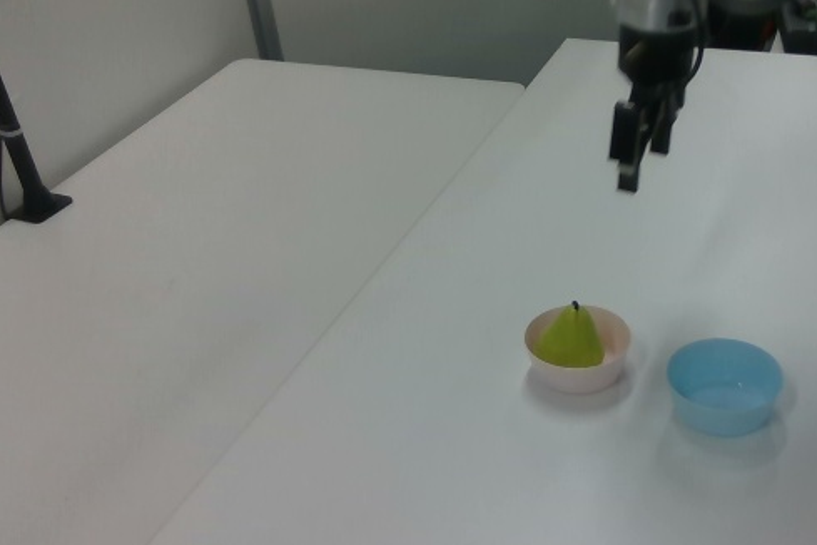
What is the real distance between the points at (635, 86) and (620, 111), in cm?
3.4
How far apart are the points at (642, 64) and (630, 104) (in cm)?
4.0
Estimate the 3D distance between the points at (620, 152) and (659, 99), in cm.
6.8
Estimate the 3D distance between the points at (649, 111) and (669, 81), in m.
0.036
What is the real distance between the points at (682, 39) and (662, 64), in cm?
2.9
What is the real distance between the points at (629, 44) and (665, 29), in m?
0.044
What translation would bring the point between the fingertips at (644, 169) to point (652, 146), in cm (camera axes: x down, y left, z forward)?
-3.0, -1.3, 3.0
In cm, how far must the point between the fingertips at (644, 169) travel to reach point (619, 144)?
7.3
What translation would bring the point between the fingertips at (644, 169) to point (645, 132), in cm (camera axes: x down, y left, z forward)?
-2.6, 0.8, -7.2
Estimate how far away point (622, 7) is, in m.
0.960
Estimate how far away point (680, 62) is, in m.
0.980
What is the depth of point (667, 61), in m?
0.974
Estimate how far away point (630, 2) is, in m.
0.947
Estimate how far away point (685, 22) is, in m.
0.938
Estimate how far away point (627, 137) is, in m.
0.992
